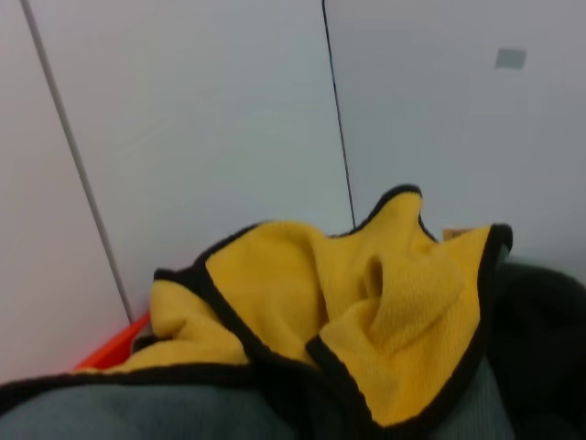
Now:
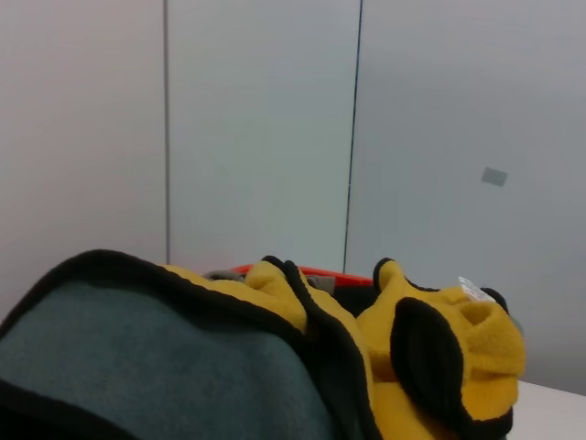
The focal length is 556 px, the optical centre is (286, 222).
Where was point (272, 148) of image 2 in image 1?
[225, 92]
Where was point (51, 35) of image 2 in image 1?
out of view
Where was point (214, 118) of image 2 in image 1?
[131, 79]
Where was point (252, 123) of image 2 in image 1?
[188, 68]
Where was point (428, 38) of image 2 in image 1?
out of view
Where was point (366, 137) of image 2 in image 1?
[344, 40]
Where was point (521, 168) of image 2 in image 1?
[542, 39]
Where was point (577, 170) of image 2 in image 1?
out of view
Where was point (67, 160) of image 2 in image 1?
out of view
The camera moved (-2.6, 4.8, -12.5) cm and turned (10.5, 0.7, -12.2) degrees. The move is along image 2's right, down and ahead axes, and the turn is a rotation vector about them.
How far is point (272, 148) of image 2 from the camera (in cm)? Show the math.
Same point in image 1: (225, 92)
Lens distortion: small
Corrected for the turn = (225, 92) rotated by (-10.5, -0.7, 12.2) degrees = (237, 185)
Shift in y = 185 - 148 = 37 px
Pixels from centre = 185 - 222 = -37 px
Depth = (focal length × move down - pixels from centre × move ahead) / shift = (556 × 4.8 - (-37) × (-12.5)) / 37 = (2668.8 - 462.5) / 37 = 2206.3 / 37 = 59.6 cm
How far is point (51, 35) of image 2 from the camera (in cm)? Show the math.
Same point in image 1: out of view, so can't triangulate
Depth by eye ≈ 35.1 cm
